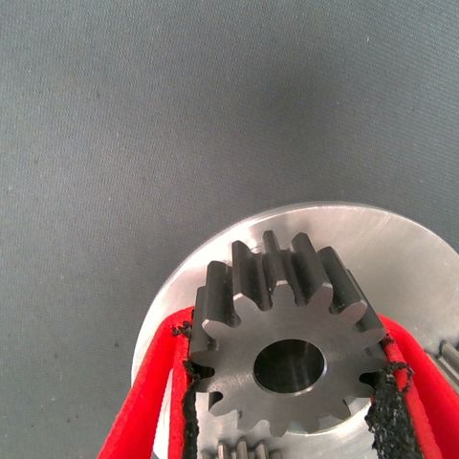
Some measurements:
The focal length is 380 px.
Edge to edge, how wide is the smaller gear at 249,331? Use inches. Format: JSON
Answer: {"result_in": 1.5}
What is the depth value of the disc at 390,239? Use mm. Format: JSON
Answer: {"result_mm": 126}
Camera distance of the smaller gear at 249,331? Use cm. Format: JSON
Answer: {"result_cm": 7.6}
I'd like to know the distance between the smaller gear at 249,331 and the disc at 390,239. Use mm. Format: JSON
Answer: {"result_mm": 72}
